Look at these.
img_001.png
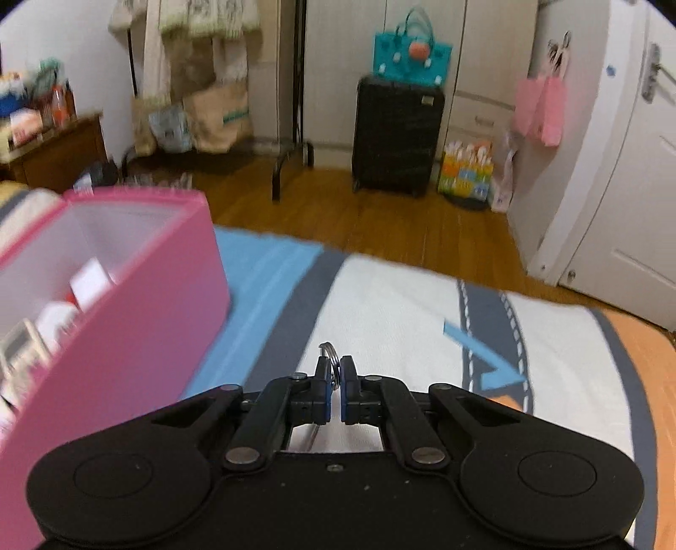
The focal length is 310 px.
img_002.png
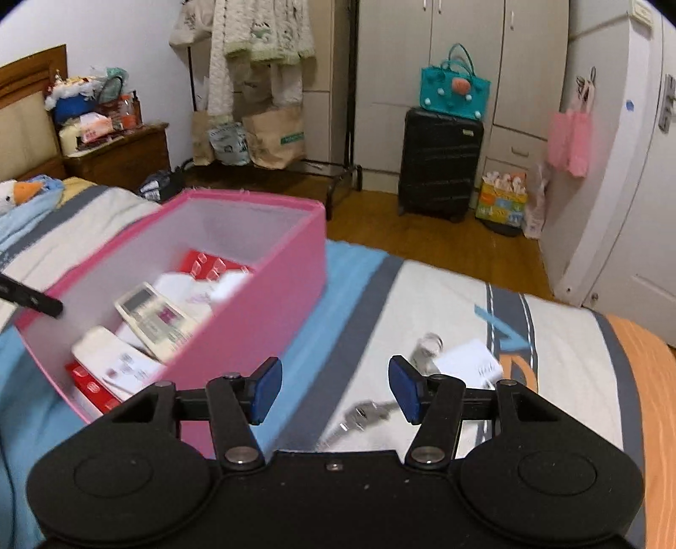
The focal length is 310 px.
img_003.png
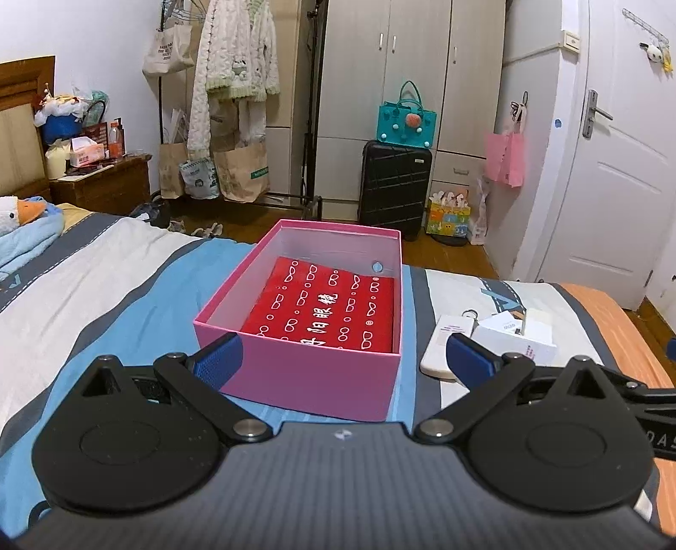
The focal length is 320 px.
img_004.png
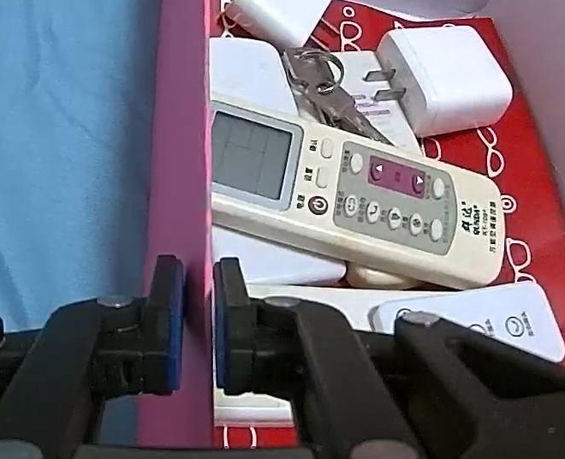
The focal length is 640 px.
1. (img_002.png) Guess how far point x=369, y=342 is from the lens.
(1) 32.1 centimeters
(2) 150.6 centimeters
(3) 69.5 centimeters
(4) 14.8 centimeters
1
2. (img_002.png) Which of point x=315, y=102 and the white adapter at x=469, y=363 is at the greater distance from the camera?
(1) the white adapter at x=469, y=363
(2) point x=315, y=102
2
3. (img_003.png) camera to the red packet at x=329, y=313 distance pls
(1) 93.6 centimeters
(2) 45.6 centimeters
2
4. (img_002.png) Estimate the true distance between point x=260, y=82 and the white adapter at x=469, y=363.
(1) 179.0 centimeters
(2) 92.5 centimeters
1
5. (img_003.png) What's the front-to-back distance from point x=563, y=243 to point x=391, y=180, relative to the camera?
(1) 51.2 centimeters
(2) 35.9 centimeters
2
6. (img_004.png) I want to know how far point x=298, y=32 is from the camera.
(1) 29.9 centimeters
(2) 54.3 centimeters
1
